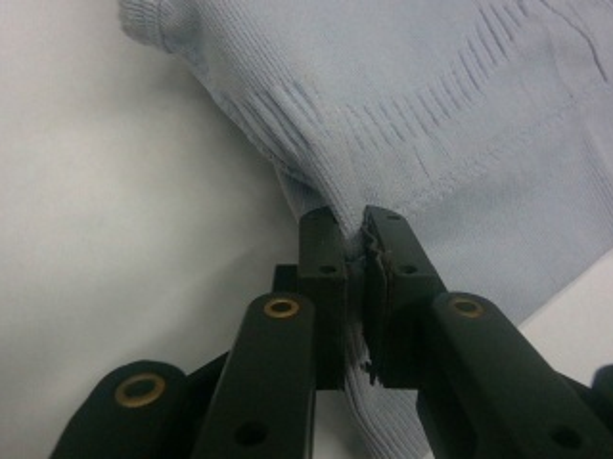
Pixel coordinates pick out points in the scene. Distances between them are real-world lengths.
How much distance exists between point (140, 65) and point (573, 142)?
182 mm

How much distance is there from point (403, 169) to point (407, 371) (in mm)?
76

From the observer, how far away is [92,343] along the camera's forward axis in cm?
11.5

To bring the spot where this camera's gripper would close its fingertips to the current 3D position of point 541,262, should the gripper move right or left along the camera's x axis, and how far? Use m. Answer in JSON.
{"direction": "right", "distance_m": 0.081}

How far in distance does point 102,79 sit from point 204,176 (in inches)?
2.23

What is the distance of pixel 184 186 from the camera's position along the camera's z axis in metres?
0.14

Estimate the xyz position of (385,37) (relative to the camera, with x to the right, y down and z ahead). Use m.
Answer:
(0.031, -0.076, 0.163)

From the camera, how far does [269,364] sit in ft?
0.20

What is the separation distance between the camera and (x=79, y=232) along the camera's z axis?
12.8cm

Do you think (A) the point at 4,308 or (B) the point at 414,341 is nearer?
(B) the point at 414,341

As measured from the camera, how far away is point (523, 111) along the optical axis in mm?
174

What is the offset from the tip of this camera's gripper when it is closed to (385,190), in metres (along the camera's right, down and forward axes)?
(0.014, -0.020, 0.018)

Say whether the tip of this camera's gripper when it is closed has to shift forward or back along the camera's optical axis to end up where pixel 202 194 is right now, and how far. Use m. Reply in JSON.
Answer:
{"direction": "forward", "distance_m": 0.027}

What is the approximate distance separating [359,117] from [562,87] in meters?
0.11

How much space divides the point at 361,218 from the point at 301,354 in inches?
2.09

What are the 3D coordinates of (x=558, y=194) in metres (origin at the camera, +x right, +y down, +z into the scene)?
(0.104, -0.015, 0.169)

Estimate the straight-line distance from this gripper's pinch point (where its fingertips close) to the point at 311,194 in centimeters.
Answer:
2.0

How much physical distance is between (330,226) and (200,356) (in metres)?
0.05

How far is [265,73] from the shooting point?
0.11 m

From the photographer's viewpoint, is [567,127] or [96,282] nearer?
[96,282]

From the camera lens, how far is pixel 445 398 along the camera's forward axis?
0.07 meters

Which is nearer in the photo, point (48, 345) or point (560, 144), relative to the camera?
point (48, 345)

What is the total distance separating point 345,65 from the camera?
0.14m

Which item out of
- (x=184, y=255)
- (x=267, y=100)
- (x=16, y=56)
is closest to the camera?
(x=267, y=100)

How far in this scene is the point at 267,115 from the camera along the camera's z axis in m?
0.11

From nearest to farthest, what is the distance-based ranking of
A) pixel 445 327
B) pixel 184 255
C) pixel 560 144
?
pixel 445 327 → pixel 184 255 → pixel 560 144

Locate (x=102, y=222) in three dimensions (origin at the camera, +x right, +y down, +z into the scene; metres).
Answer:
(-0.064, -0.002, 0.130)
